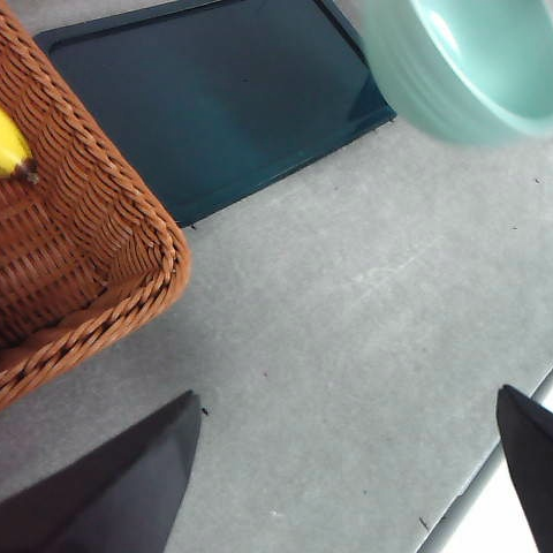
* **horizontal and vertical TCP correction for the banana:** 18.2 centimetres to the left, then 3.5 centimetres up.
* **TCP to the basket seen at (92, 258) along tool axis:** 18.5 centimetres.
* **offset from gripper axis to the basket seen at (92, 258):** 15.1 centimetres to the left, then 2.6 centimetres down.
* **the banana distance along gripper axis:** 17.2 centimetres.
